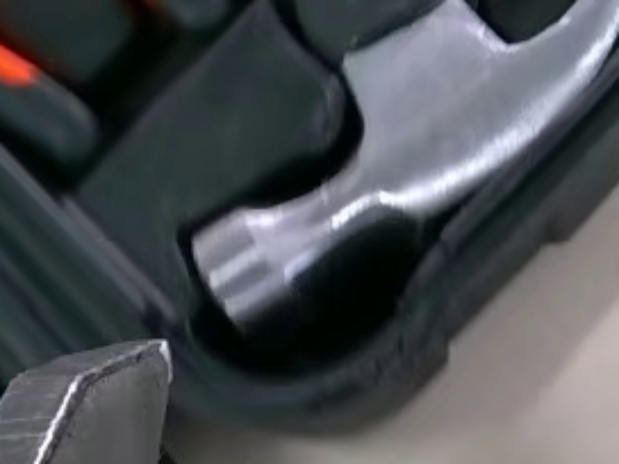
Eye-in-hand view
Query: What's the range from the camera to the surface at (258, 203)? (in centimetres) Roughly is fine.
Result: About 16 cm.
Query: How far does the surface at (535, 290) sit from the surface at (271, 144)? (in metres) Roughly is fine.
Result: About 0.05 m.
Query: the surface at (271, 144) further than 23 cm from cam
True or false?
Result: False.
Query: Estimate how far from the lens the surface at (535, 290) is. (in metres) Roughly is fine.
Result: About 0.15 m.
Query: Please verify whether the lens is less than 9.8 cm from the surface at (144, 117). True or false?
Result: False.
